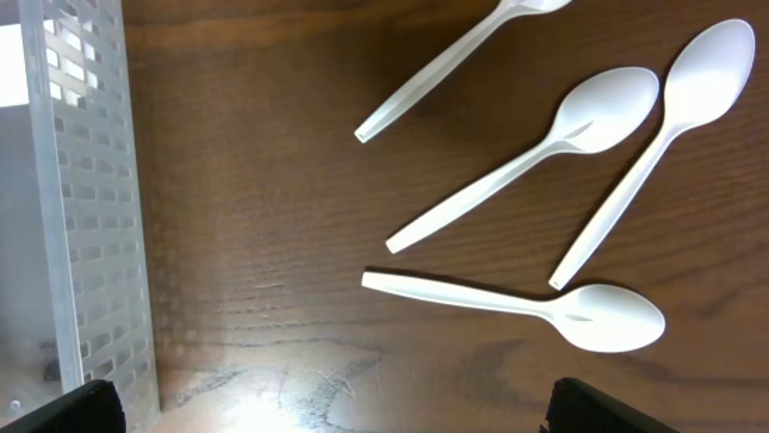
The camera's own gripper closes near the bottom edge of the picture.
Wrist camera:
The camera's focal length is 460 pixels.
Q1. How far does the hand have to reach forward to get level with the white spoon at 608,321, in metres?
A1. I'd say 0.138m.

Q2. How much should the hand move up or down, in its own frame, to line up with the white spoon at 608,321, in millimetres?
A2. The gripper should go 67mm down.

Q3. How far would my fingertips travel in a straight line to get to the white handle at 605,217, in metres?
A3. That's about 0.219m.

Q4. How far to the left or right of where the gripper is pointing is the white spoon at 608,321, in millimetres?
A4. Maybe 153mm right.

